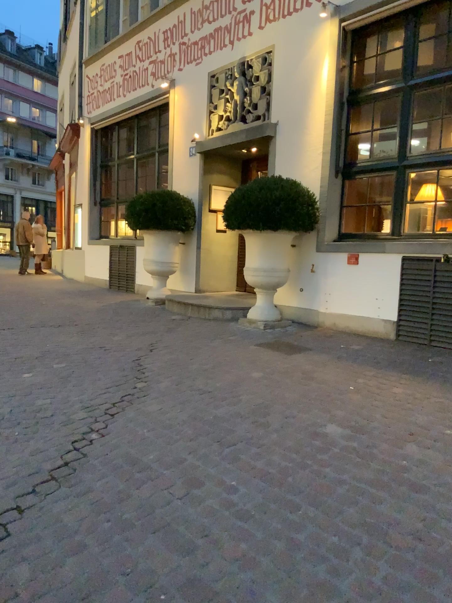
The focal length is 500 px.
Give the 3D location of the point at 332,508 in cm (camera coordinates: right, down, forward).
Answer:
(45, 91, 212)

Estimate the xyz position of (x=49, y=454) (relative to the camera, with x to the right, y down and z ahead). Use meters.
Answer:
(-0.95, 0.86, 2.69)

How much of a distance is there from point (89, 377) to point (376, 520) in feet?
8.52

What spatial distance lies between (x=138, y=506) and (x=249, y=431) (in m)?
0.90

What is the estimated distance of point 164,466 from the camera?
8.32 ft

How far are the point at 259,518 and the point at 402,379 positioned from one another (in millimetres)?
2098

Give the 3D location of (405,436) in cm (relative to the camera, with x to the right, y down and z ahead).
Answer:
(100, 79, 279)

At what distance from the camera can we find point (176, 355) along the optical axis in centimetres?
454

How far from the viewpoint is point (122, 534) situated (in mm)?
2008

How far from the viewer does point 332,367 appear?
411 centimetres

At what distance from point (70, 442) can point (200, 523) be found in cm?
110

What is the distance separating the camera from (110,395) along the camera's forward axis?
11.7 feet

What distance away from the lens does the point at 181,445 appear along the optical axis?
2.77 m

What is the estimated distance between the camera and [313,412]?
3176 mm

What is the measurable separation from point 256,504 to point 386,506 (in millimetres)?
550

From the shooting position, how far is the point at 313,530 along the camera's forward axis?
199cm

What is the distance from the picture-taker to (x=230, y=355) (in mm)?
4531
